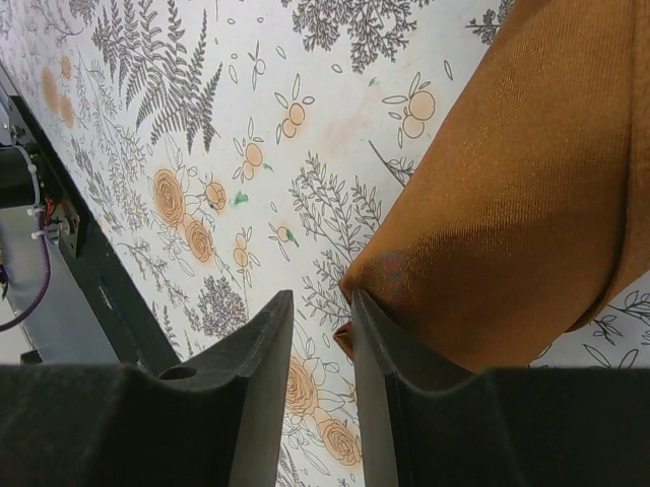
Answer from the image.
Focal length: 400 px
If I'm looking through this camera, how far away is the point at (125, 208)? Use cm. Roughly is fine. 32
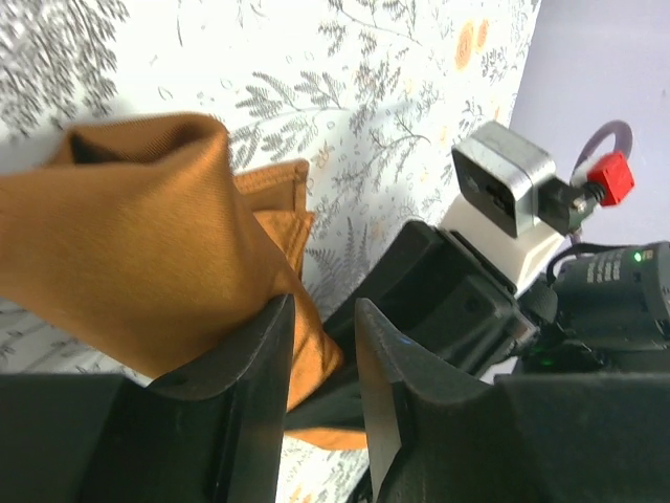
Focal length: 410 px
If I'm looking through this camera, how far away is the point at (379, 455)? Use cm. Roughly is fine. 8
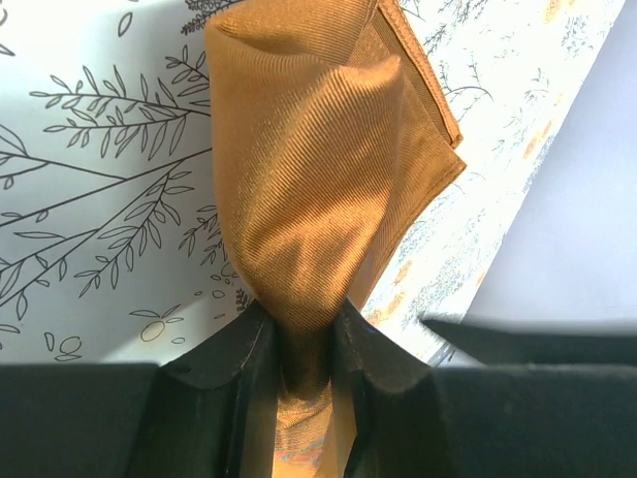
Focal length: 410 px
If I'm looking through this camera, how far away is the point at (0, 210)? Use cm. Roughly is fine. 8
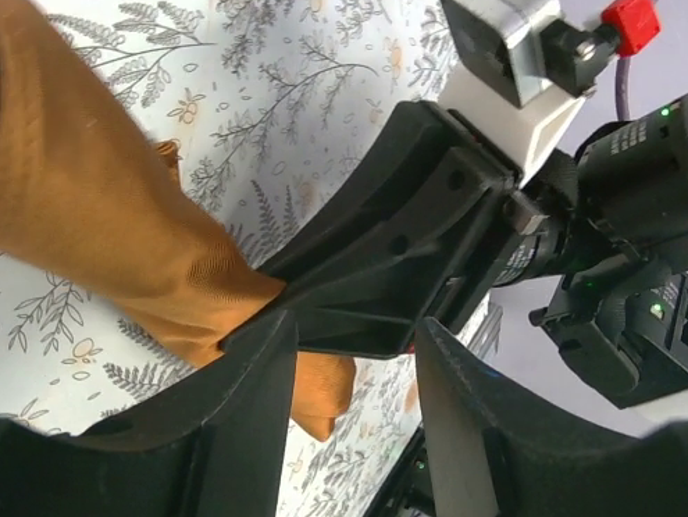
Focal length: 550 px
If I'm looking through this camera, how far away is the point at (473, 206)? Use cm. Roughly is fine. 20
